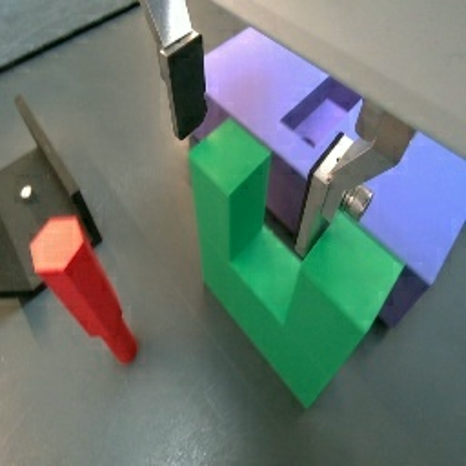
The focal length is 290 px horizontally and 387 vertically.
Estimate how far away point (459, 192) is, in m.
0.189
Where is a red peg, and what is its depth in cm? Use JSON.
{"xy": [81, 284], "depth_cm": 12.5}
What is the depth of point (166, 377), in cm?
19.1
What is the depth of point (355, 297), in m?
0.107
